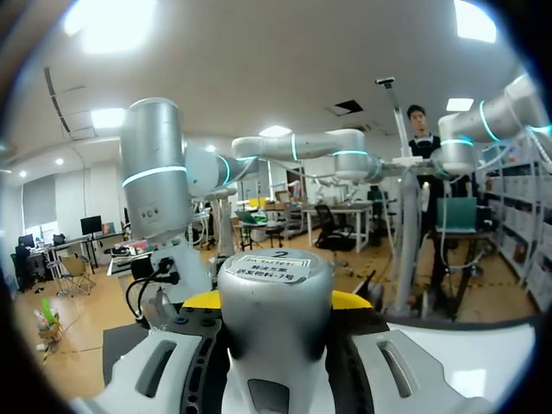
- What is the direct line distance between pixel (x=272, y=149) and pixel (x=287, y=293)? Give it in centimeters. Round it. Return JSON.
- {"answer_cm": 63}
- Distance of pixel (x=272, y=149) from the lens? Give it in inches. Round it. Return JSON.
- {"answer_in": 25}
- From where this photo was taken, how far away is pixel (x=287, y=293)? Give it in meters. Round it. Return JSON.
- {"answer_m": 0.06}
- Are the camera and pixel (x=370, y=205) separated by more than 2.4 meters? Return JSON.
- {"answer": true}
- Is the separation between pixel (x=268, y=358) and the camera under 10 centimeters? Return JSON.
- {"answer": true}
